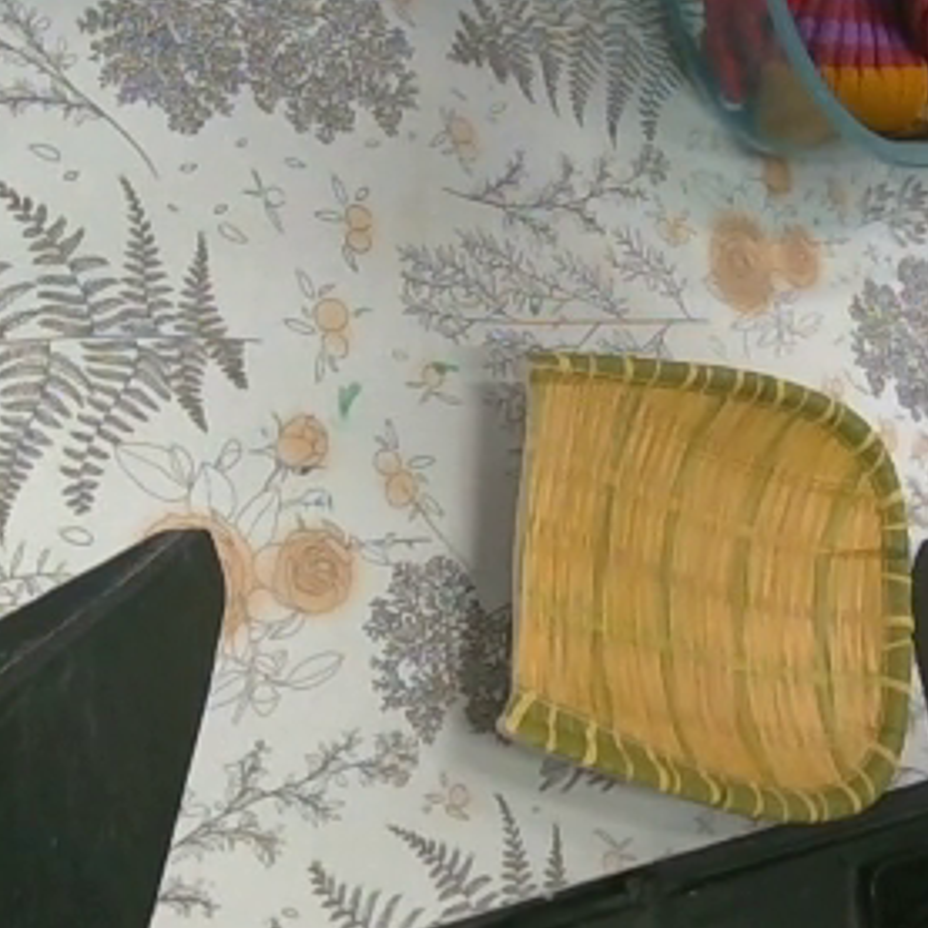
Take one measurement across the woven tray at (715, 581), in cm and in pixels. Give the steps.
Actual size ≈ 15.8 cm
Edges: (697, 799), (733, 369)
Size in the image = √((733 - 697)² + (799 - 369)²) = 432 px
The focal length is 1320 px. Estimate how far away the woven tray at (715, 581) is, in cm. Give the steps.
Distance from the camera = focal length · actual size / size in the image = 1320 · 15.8 / 432 = 48.3 cm
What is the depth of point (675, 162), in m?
0.55
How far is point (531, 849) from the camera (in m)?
0.44
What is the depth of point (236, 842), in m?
0.37
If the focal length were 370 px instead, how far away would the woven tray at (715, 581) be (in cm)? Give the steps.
Distance from the camera = focal length · actual size / size in the image = 370 · 15.8 / 432 = 13.5 cm
